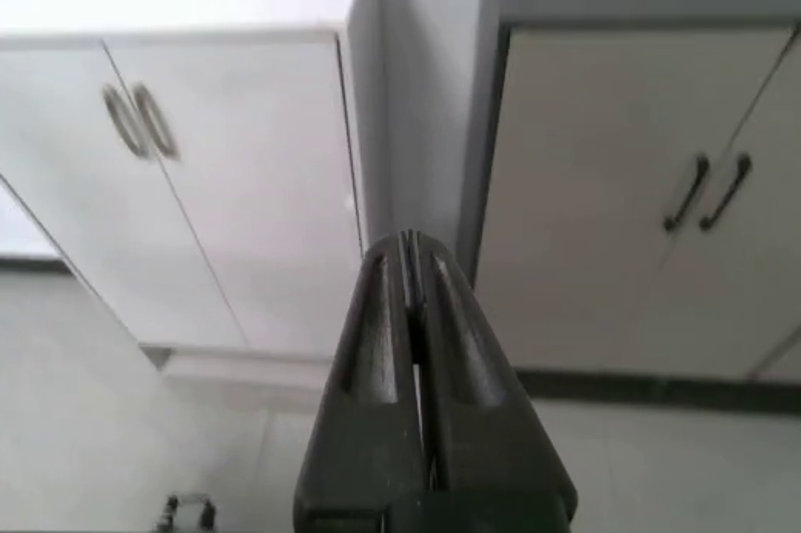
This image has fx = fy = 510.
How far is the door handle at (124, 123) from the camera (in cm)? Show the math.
True size ≈ 10.6 cm
Opposite edges: (106, 86), (141, 158)
Size in pixels = √((141 - 106)² + (158 - 86)²) = 80 px
Distance = focal length × true size / size in pixels = 510 × 10.6 / 80 = 67.6 cm
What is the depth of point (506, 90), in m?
0.590
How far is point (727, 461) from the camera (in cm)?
108.3
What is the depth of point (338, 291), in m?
0.923
